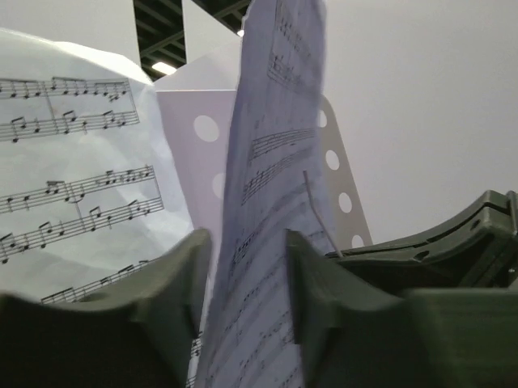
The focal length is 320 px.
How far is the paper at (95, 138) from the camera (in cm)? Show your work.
Real span ≈ 12.7 cm
Edge pixels: (95, 50), (95, 284)
Span in the image = 284 − 50 = 234 px
Distance = focal length × real span ÷ span in the image = 320 × 12.7 ÷ 234 = 17.4 cm
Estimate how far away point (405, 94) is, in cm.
47.7
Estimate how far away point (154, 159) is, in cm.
19.0
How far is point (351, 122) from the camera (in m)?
0.505
